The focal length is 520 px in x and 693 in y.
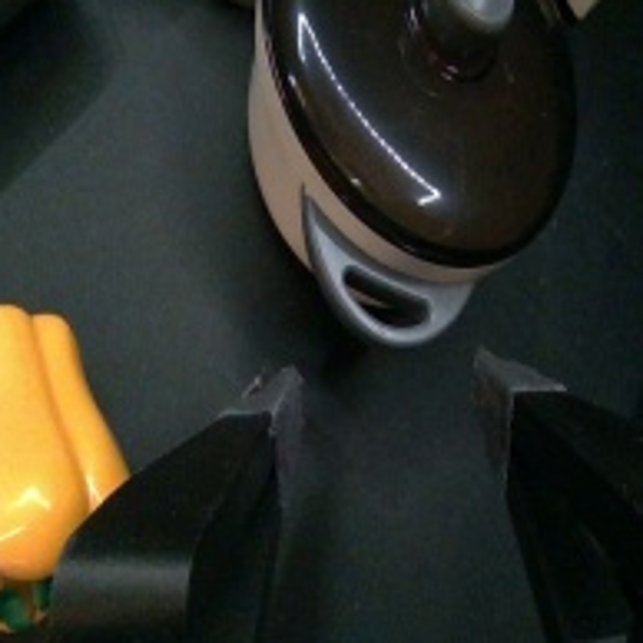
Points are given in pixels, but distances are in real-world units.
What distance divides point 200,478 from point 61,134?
0.447 feet

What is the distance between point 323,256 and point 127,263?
0.074 meters

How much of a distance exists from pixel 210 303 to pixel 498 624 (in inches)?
5.66

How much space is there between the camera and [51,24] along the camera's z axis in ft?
0.633

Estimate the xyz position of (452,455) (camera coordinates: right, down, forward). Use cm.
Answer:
(5.3, 4.1, 20.7)

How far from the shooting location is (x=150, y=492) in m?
0.088

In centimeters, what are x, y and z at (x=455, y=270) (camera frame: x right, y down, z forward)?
(4.0, -1.1, 15.3)

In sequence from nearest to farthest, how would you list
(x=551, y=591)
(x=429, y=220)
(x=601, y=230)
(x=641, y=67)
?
(x=551, y=591) → (x=429, y=220) → (x=601, y=230) → (x=641, y=67)

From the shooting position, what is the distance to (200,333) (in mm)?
187

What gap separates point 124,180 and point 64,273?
0.105 feet

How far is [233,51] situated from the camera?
0.705 ft

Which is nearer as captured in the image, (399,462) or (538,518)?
(538,518)

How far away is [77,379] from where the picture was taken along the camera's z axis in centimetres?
14.6

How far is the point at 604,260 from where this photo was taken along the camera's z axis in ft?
0.840

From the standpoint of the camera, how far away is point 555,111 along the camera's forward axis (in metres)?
0.168

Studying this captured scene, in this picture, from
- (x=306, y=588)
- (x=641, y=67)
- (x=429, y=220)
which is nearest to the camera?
(x=429, y=220)

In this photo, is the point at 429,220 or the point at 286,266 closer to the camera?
the point at 429,220

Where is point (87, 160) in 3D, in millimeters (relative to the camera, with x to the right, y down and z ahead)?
(-81, -42, 187)

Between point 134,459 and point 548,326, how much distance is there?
0.181 metres

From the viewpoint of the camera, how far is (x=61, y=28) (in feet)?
0.636

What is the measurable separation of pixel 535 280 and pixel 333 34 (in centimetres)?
14.2

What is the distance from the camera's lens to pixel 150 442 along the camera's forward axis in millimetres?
175

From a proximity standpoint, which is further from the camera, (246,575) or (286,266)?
(286,266)
